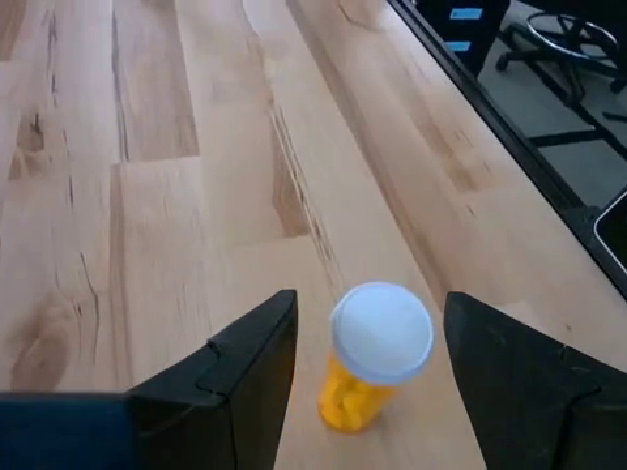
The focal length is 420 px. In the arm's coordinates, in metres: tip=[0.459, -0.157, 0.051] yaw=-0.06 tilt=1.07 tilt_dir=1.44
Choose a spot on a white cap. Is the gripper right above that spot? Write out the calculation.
White cap: at (383, 327)
Spot straight below the gripper: (380, 312)
Error right in the picture ≈ 0.000 m
Error up in the picture ≈ -0.005 m
Picture right, in the arm's axes = (cos(yaw), sin(yaw)) = (cos(-0.06), sin(-0.06)) = (0.998, -0.060)
Picture up, in the arm's axes = (-sin(yaw), cos(yaw)) = (0.060, 0.998)
Move = error right · picture right + error up · picture up = 0.000 · (0.998, -0.060) + (-0.005) · (0.060, 0.998) = (0.000, -0.005) m
New position = tip + move = (0.459, -0.157) + (0.000, -0.005) = (0.459, -0.162) m
Length of the move = √(0.000² + (-0.005)²) = 0.005 m
Lined up (within 0.02 m)? 0.005 < 0.02, so yes
